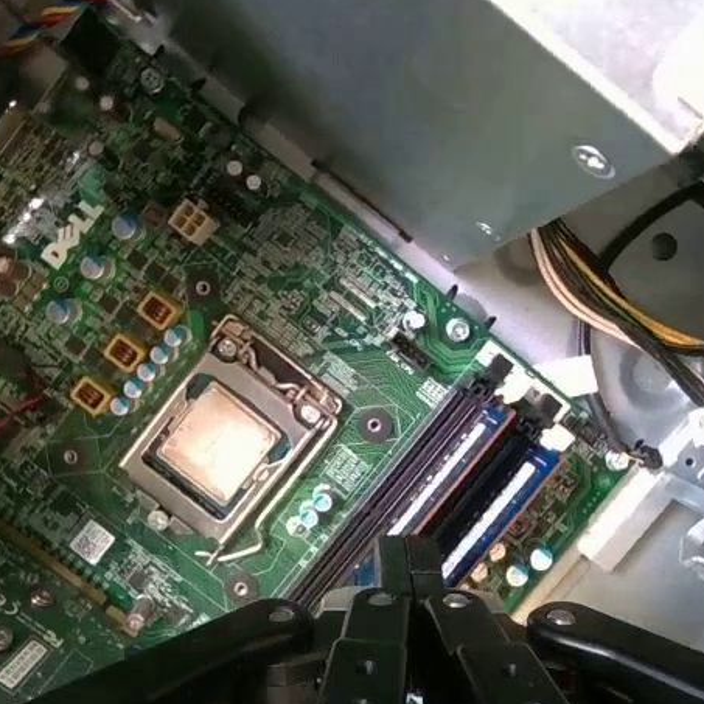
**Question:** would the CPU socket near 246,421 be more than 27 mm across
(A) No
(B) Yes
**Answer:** B

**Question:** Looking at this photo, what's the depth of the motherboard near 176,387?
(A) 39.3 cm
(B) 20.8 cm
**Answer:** B

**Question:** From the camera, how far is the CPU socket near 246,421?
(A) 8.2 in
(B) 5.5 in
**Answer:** A

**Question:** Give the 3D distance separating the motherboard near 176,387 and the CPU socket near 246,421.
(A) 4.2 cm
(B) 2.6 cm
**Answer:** B

